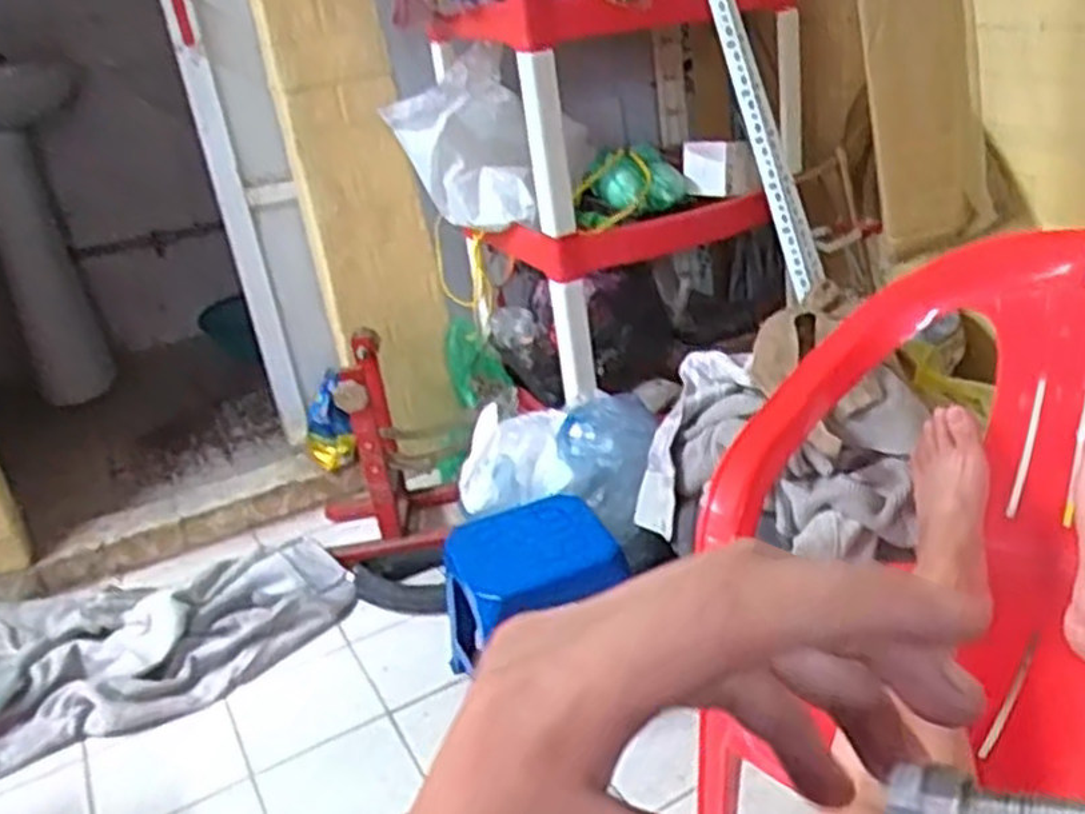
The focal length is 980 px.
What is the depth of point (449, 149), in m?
1.488
